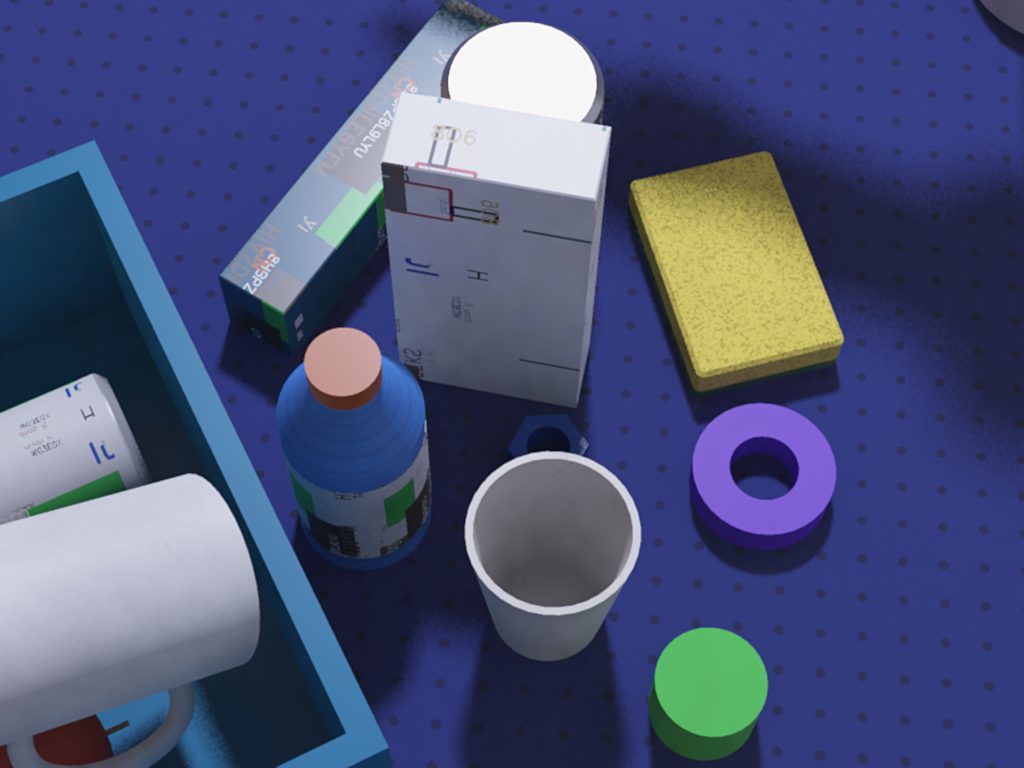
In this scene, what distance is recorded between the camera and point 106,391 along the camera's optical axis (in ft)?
2.677

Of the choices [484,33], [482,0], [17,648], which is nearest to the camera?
[17,648]

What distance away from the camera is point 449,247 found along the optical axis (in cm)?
77.5

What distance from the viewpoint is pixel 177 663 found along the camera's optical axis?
2.298 feet

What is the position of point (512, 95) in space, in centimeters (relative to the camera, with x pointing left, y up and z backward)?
(0.0, 12.9, -83.4)

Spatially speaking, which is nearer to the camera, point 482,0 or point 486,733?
point 486,733

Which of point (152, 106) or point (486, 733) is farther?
point (152, 106)

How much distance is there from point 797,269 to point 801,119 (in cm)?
10.7

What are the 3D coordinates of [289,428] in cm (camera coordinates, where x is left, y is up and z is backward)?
(9.1, -1.8, -76.0)

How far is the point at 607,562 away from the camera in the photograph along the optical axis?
2.661 ft

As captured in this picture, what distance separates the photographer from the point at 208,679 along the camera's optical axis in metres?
0.823

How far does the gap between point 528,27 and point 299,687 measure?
0.314 metres

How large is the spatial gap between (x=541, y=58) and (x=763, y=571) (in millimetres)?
254

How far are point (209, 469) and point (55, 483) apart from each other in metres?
0.068

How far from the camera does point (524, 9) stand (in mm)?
992

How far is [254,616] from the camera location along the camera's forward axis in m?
0.711

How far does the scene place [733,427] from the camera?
2.830 ft
